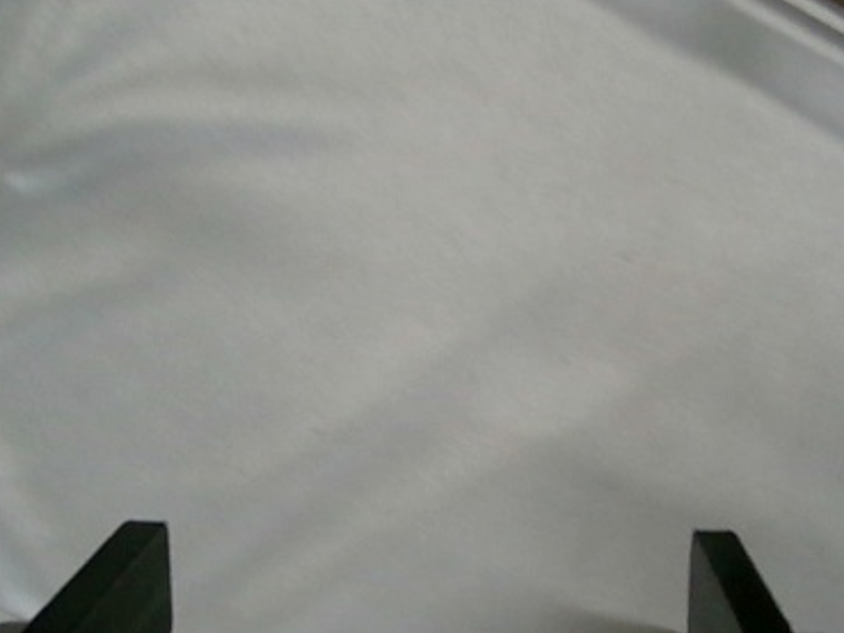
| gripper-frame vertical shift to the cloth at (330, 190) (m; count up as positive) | 0.06 |
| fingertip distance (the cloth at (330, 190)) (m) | 0.20 |
